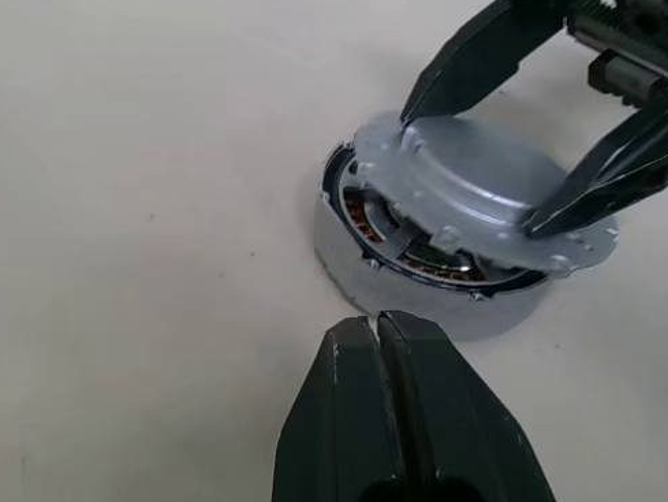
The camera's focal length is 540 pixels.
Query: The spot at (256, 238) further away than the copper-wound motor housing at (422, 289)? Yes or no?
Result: Yes
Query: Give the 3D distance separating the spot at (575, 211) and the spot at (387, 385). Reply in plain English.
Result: Looks like 10.5 centimetres.
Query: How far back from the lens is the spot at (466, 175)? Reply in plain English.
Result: I'd say 17.0 centimetres.
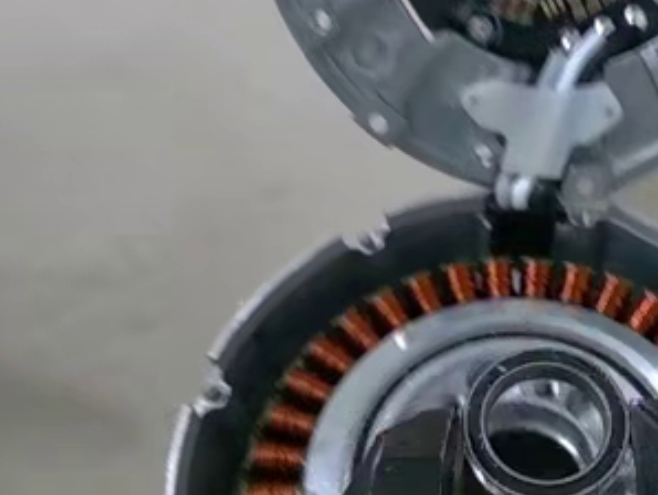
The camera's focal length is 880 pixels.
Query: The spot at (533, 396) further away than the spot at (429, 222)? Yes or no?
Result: No
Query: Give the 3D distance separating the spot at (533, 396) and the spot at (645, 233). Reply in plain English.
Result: Looks like 3.4 centimetres.
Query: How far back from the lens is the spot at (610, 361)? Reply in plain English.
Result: I'd say 11.3 centimetres.
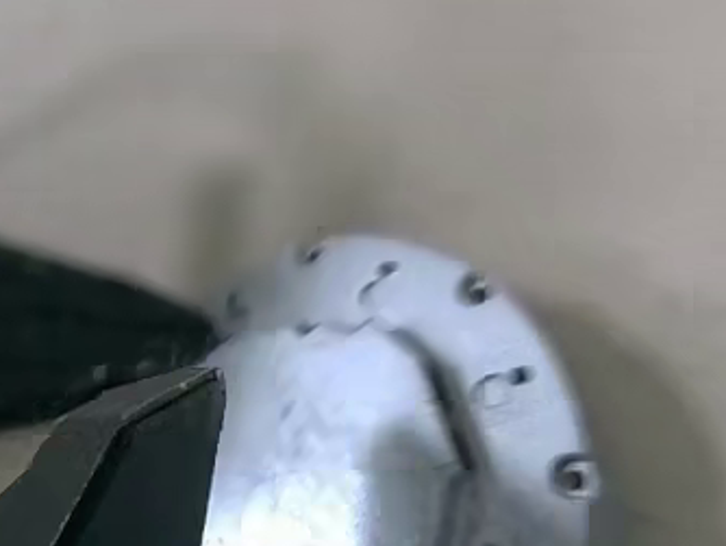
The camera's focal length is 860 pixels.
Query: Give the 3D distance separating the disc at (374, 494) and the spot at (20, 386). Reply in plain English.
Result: Looks like 6.1 centimetres.
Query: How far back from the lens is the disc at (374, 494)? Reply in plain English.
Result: I'd say 13.4 centimetres.
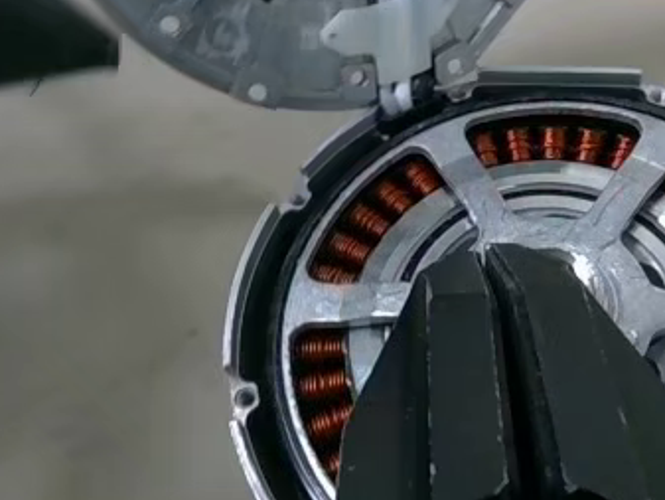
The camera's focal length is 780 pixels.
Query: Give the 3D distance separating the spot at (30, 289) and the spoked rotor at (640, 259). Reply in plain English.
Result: Looks like 11.9 centimetres.
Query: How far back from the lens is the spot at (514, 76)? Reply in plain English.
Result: I'd say 12.0 centimetres.
